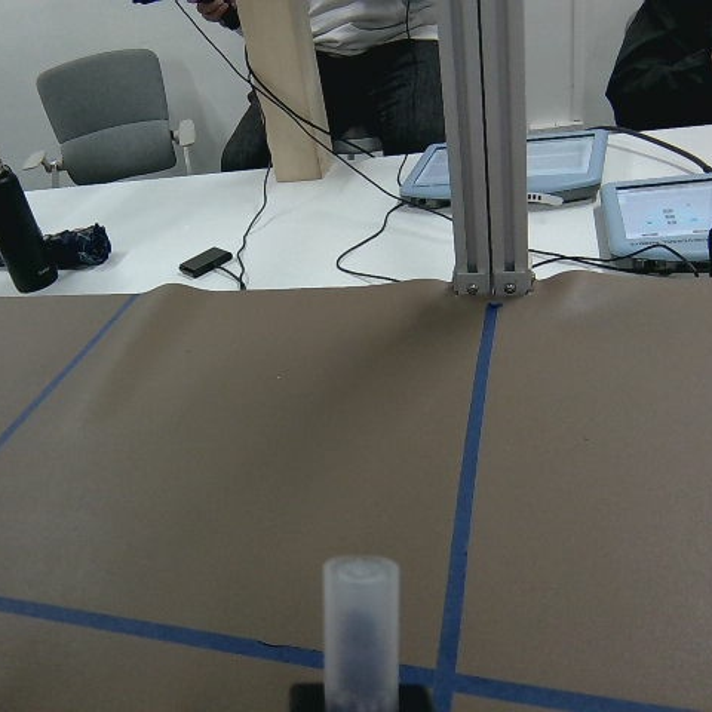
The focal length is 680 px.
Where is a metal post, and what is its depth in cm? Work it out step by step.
Pixel: (488, 150)
Opposite edges: (447, 150), (525, 147)
Size in the image = sqrt((525 - 447)^2 + (150 - 147)^2) = 78 px
True size: about 6.1 cm
Depth = focal length * true size / size in the image = 680 * 6.1 / 78 = 53.2 cm
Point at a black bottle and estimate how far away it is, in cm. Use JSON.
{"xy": [12, 221], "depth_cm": 106.1}
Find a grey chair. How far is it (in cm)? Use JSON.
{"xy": [107, 120], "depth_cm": 252.7}
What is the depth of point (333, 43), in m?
1.486
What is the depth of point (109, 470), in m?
0.534
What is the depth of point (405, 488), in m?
0.457
